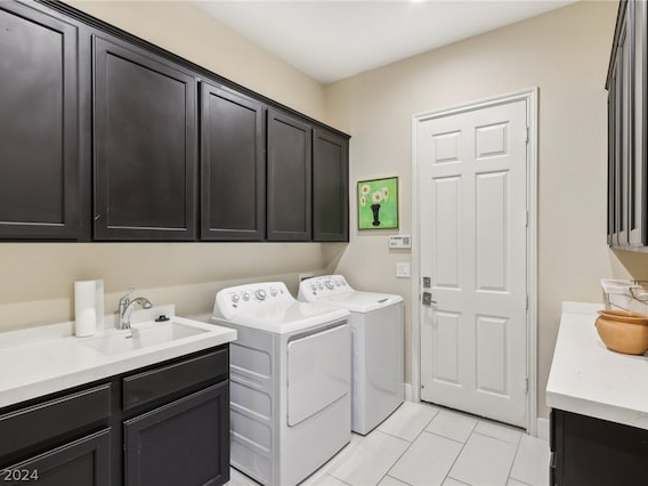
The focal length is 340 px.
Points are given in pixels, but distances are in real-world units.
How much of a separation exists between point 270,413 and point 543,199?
228cm

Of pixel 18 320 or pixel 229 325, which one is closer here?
pixel 18 320

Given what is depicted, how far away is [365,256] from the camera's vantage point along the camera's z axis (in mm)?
3184

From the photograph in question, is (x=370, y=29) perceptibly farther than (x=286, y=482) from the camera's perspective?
Yes

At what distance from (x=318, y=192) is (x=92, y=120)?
167cm

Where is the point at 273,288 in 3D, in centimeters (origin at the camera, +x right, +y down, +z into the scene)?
(-39, 34, 258)

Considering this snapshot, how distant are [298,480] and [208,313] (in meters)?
1.19

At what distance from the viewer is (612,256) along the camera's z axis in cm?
212

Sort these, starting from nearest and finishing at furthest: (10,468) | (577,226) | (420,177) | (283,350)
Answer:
(10,468) → (283,350) → (577,226) → (420,177)

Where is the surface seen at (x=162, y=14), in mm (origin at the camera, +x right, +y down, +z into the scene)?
(-1016, -1441, 2156)

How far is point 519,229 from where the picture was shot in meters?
2.43

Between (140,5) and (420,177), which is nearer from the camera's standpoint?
(140,5)

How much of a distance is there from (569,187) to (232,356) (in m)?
2.50

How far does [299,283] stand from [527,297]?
5.98ft

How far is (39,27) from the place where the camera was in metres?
1.37

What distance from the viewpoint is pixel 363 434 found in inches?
95.1

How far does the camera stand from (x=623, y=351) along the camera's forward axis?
135 cm

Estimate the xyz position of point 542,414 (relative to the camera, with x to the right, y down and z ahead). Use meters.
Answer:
(1.55, 1.22, 2.35)

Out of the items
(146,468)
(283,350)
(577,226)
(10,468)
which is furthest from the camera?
(577,226)

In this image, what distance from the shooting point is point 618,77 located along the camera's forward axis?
4.83 ft

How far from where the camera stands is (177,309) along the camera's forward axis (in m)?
2.23

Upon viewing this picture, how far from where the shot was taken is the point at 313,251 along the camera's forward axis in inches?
131

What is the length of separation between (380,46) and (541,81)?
1244 millimetres
